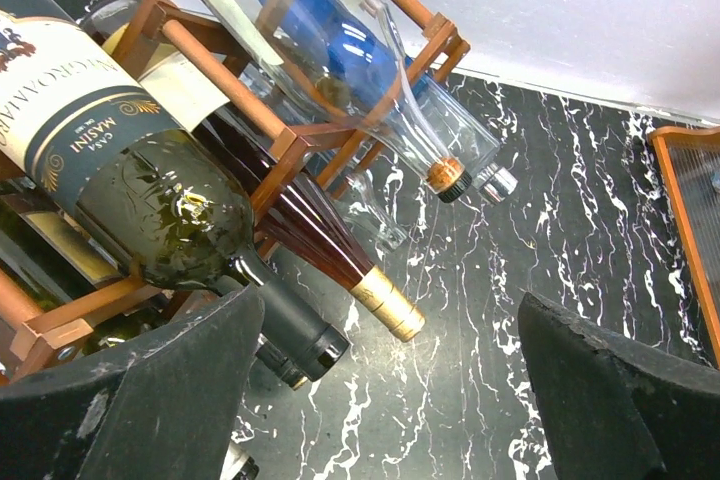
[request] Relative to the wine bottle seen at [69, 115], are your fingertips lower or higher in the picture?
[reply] lower
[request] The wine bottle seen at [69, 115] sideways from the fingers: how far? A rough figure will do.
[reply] 15 cm to the left
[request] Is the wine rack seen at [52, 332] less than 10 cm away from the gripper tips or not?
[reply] no
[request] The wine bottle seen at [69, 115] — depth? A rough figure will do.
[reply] approx. 20 cm
